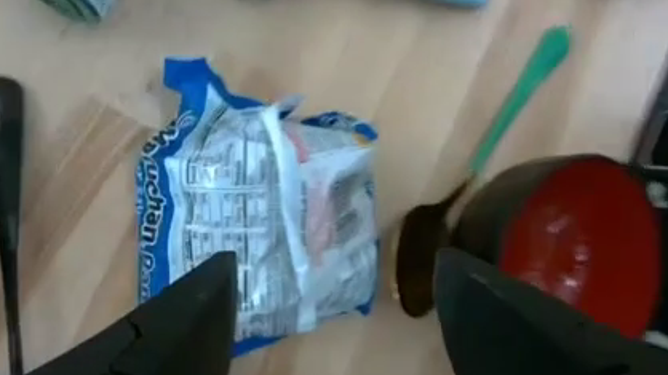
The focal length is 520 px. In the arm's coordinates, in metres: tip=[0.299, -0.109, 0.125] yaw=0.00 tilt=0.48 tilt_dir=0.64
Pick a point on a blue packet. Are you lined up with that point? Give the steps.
Blue packet: pixel (262, 222)
Where the gripper would land: (228, 216)
Gap right in the image ≈ 0.012 m
Gap up in the image ≈ -0.003 m
Image right, in the arm's axes = (cos(yaw), sin(yaw)) = (cos(0.00), sin(0.00)) = (1.000, 0.000)
Image up, in the arm's axes = (-sin(yaw), cos(yaw)) = (0.000, 1.000)
Move = gap right × image right + gap up × image up = 0.012 × (1.000, 0.000) + (-0.003) × (0.000, 1.000) = (0.012, -0.003) m
Goal = tip + move = (0.299, -0.109) + (0.012, -0.003) = (0.311, -0.112) m
Length of the move = √(0.012² + (-0.003)²) = 0.012 m
Lined up (within 0.02 m)? 0.012 < 0.02, so yes
